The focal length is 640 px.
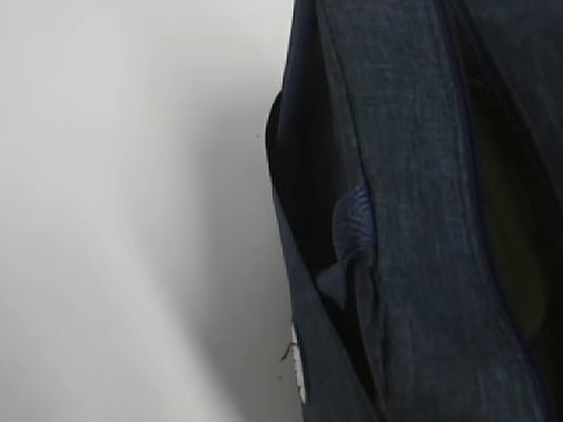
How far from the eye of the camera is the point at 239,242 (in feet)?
1.309

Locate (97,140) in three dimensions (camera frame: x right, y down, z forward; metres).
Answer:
(-0.120, -0.047, 0.430)

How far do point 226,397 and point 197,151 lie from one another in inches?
6.45

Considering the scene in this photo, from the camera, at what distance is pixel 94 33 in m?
0.481

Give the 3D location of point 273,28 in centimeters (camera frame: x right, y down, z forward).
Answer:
(-0.7, -14.6, 50.6)

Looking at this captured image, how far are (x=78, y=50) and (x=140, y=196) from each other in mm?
135

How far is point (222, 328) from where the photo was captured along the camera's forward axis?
1.210 feet

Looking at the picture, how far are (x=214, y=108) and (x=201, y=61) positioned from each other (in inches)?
1.84

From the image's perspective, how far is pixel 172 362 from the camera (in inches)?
14.02

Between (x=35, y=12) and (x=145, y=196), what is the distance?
0.182m

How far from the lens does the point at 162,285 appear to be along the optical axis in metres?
0.379

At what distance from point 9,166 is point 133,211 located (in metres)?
0.082

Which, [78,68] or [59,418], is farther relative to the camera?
[78,68]

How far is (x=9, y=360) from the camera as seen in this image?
13.73 inches

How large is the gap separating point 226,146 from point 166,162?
41 millimetres

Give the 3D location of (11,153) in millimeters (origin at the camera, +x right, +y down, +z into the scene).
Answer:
(-169, -37, 417)

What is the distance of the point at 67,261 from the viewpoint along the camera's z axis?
38.2cm

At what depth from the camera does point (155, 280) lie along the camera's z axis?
380 millimetres

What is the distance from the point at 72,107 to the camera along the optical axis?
442 millimetres
